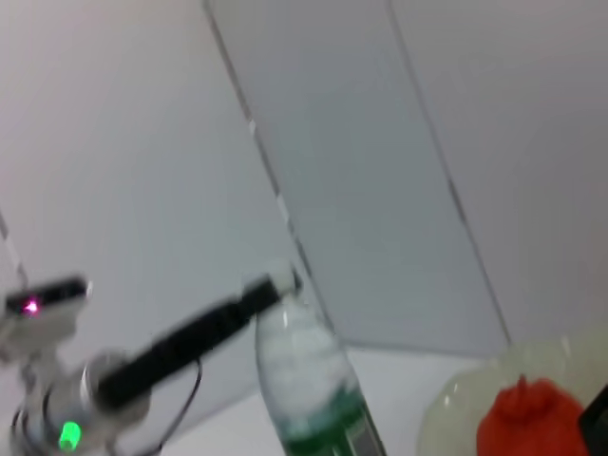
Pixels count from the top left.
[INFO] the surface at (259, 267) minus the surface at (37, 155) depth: 0.140m.
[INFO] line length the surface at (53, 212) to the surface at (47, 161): 0.071m.
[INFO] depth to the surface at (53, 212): 0.812m.
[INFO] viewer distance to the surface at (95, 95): 0.851m.
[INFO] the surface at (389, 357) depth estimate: 0.828m.
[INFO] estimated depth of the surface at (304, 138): 0.842m.
